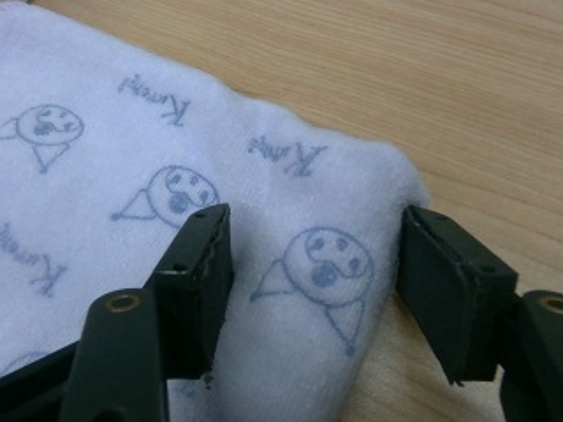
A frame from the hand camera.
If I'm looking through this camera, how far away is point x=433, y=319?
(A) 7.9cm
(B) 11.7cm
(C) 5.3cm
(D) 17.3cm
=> A
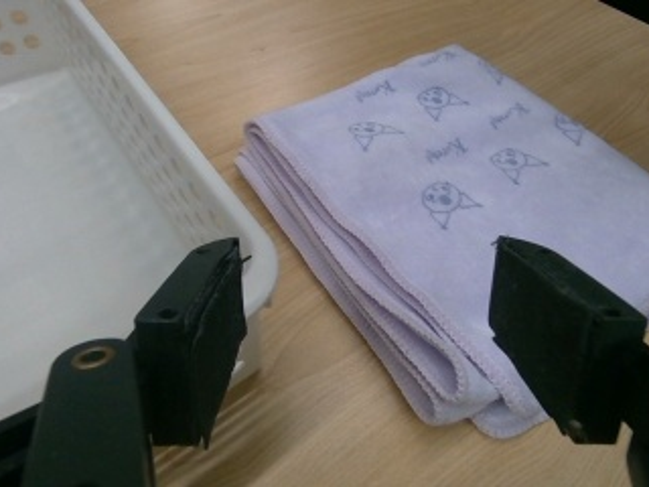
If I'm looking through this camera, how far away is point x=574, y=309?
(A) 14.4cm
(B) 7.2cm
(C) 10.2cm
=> B
